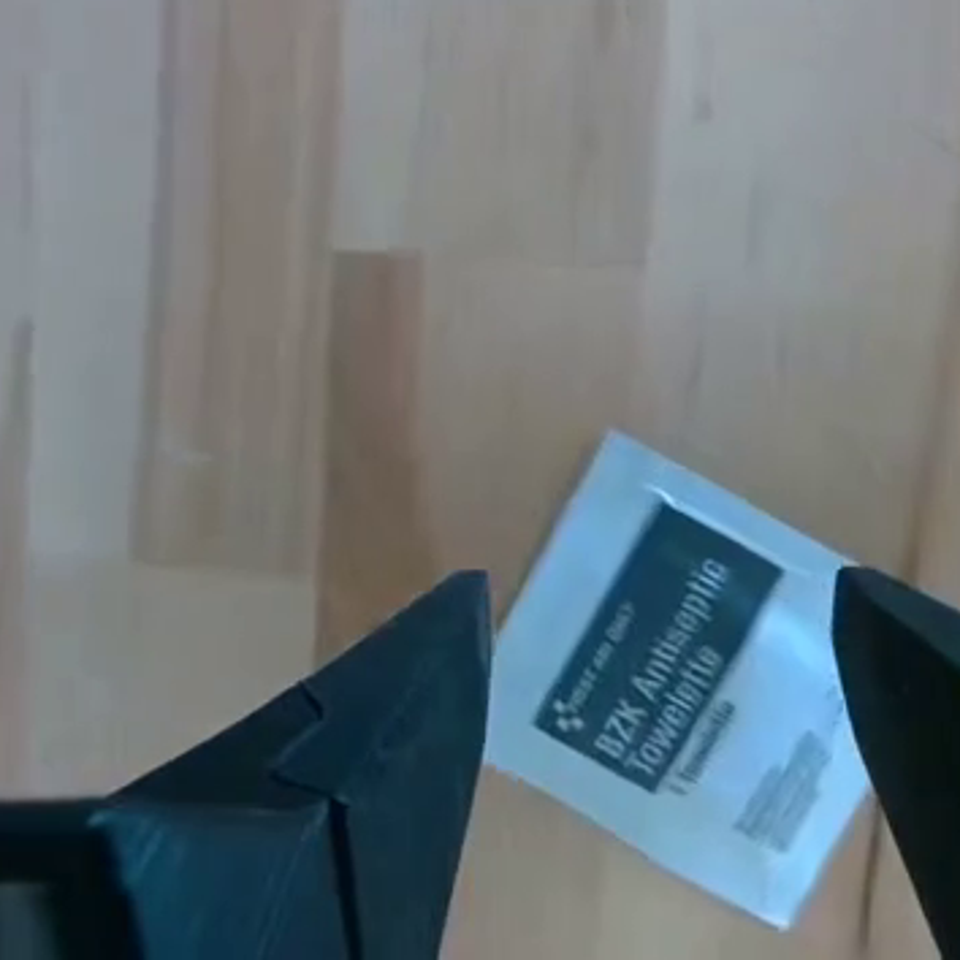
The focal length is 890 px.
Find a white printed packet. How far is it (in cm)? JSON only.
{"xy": [668, 706], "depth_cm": 12.3}
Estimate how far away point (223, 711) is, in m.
0.127
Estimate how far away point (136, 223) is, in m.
0.123
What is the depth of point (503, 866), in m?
0.127
